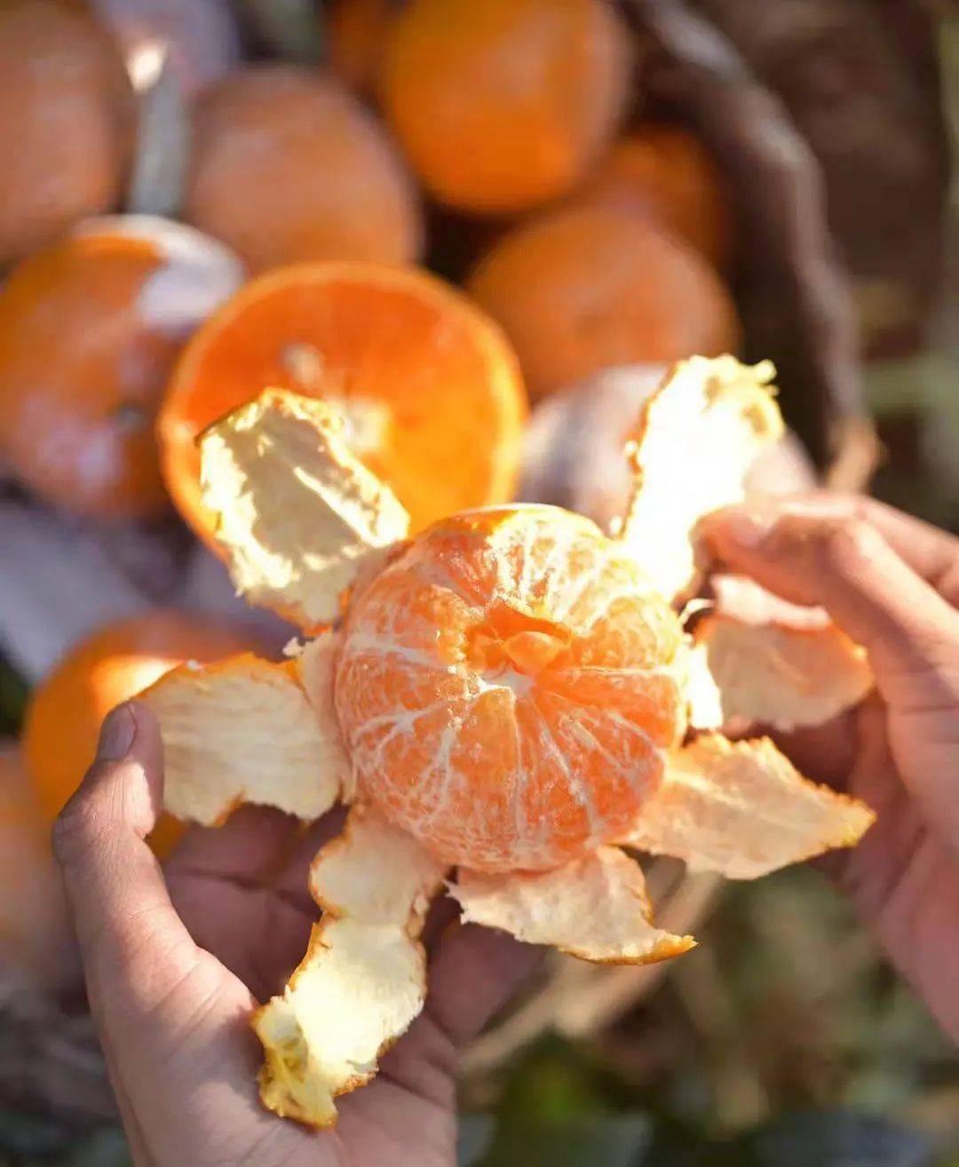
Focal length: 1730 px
is the orange peel strip at (350, 970) closer than 10 cm to the camera
Answer: no
whats closer to the camera the whole orange at (599, 294) or the orange peel at (491, 713)
Answer: the orange peel
The whole orange at (599, 294) from the orange peel at (491, 713), distance (cm)?
Answer: 16.8 cm
which one closer to camera, the surface at (569, 22) or the surface at (464, 767)?
Answer: the surface at (464, 767)
What's the depth to the surface at (482, 737) (cm)?
Answer: 30.0 cm
Estimate how far from the lens the surface at (156, 119) is. (Unit: cm)
Answer: 42.8 cm
How far do you reckon the orange peel strip at (350, 970) is from the surface at (569, 22) (cm)?
Answer: 24.8 cm
What's the straight distance from the surface at (156, 119) over to the surface at (464, 767) (cm)?
Answer: 20.9 cm
